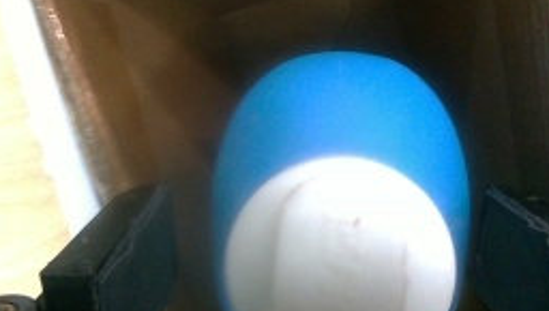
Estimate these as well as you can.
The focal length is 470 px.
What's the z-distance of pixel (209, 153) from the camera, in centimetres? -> 16.9 centimetres
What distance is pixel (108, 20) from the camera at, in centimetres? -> 11.6 centimetres
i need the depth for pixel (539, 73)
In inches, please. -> 3.7 inches
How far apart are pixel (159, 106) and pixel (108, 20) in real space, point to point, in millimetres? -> 28 millimetres
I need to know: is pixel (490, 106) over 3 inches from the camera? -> yes
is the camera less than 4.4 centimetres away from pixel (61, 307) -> no
